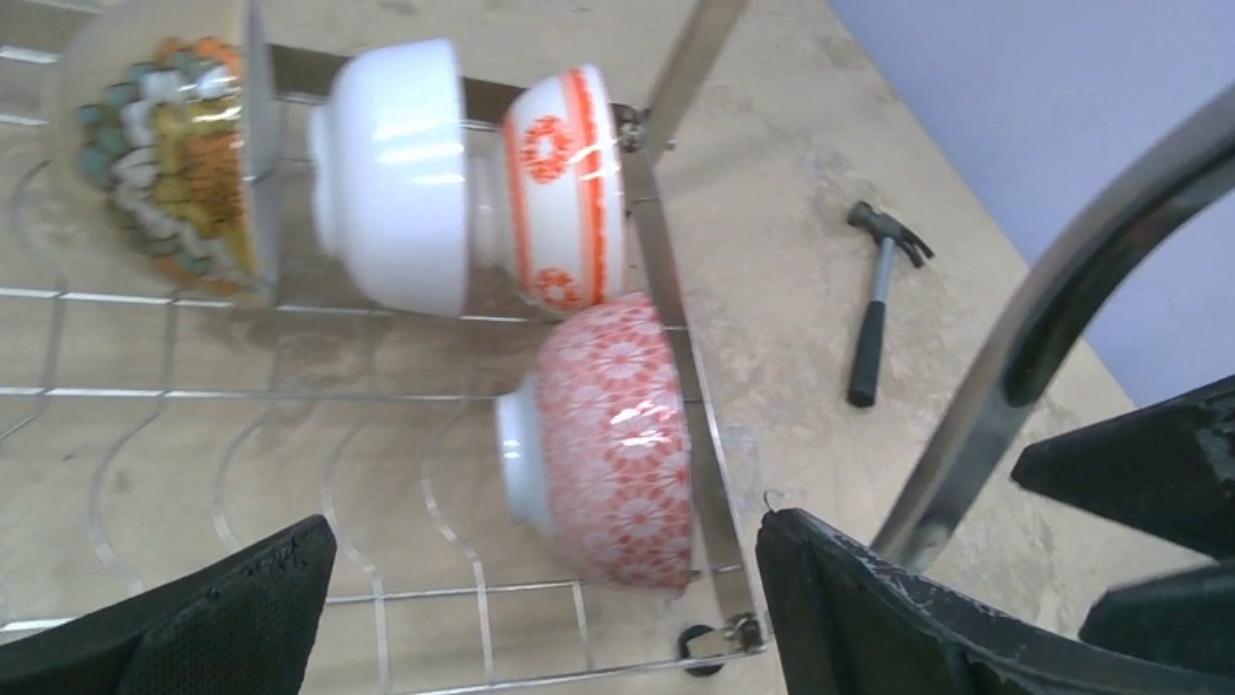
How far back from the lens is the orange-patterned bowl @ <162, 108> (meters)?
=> 0.220
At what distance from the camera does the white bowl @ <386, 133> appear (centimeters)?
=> 24.8
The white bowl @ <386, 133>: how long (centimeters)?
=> 9.5
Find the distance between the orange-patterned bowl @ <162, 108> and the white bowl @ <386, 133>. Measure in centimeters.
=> 6.8
